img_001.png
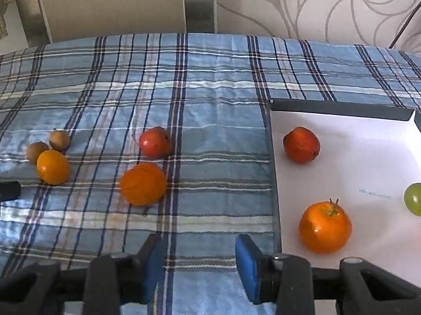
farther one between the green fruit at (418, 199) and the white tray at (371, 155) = The white tray.
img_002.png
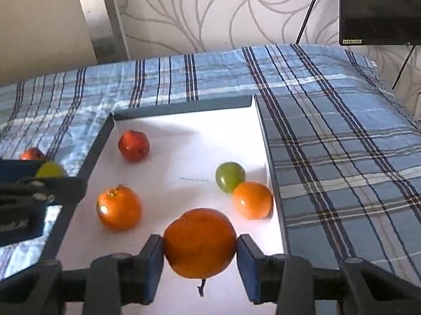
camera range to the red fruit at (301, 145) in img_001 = 29.3cm.
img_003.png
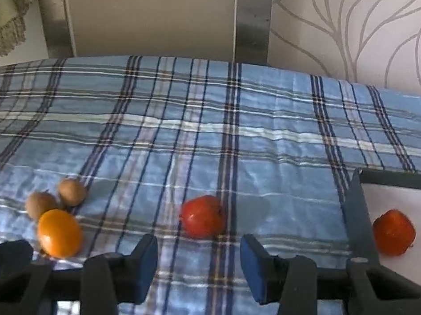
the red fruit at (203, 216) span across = 3.1cm.
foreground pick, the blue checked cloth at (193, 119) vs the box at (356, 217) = The box.
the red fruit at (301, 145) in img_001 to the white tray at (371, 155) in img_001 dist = 8.4cm.
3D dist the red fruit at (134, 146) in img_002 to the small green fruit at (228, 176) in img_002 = 11.5cm.
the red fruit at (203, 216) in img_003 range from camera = 22.5cm.
